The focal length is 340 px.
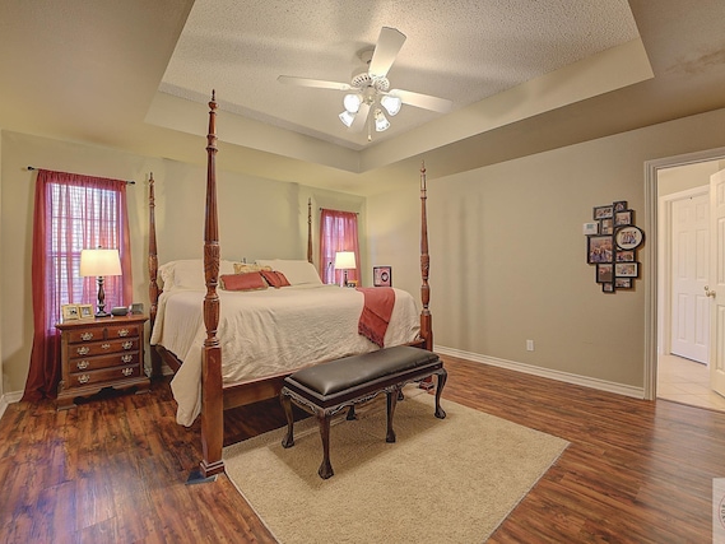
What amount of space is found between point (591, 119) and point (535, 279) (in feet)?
5.50

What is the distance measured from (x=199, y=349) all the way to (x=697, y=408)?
3.89 metres

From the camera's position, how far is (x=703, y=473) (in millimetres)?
1848

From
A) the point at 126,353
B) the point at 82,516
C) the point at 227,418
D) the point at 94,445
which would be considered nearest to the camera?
the point at 82,516

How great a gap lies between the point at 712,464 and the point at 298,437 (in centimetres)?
259

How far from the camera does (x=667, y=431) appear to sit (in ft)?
7.69

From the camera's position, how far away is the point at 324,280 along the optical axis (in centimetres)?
531

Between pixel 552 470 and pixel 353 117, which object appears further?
pixel 353 117

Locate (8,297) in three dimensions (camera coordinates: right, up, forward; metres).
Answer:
(-3.19, -0.23, 3.23)

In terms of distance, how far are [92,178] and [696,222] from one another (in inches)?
278

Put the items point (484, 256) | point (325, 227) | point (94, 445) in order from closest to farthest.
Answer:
point (94, 445)
point (484, 256)
point (325, 227)

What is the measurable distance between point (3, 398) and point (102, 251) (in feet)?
4.88

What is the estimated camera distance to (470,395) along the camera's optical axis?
10.3 feet

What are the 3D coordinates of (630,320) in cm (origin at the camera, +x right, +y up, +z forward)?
(251, -45, 306)

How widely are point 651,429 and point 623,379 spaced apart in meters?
0.80

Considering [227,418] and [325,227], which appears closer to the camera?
[227,418]

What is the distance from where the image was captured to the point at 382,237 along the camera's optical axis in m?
5.68

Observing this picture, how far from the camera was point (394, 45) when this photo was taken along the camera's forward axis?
6.64 ft

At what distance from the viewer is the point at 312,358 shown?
2.58 metres

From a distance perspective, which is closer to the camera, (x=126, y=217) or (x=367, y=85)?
(x=367, y=85)

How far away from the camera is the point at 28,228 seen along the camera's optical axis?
331 cm

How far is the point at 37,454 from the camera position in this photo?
7.50ft

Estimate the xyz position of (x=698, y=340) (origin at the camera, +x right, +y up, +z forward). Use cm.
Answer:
(425, -87, 409)
